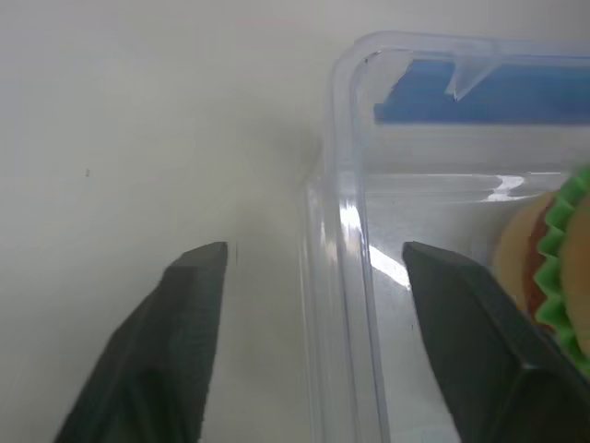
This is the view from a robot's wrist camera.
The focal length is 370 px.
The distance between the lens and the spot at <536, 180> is 17.3cm.
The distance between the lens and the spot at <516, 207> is 16.8cm.
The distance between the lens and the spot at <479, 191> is 16.6cm.
